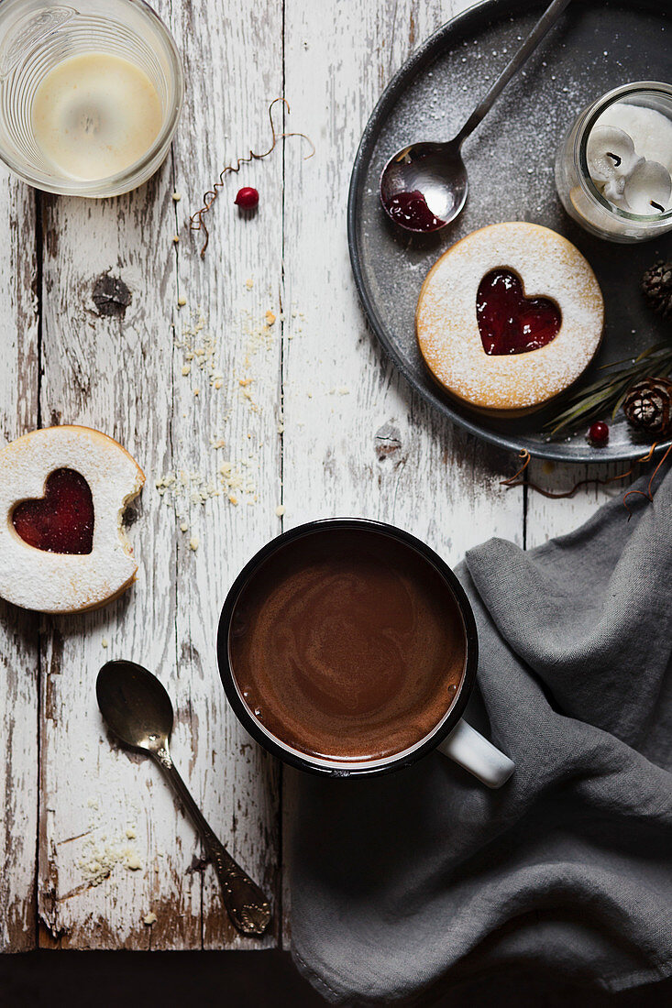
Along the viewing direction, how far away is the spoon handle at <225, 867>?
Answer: 407 millimetres
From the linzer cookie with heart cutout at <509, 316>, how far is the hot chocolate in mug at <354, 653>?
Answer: 145 millimetres
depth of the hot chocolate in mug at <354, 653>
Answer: 363 millimetres
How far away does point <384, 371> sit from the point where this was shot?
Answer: 413 millimetres
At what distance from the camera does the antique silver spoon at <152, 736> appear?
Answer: 408 millimetres
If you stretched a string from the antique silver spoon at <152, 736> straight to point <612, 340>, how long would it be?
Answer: 243 millimetres
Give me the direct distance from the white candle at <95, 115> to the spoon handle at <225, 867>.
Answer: 301 millimetres
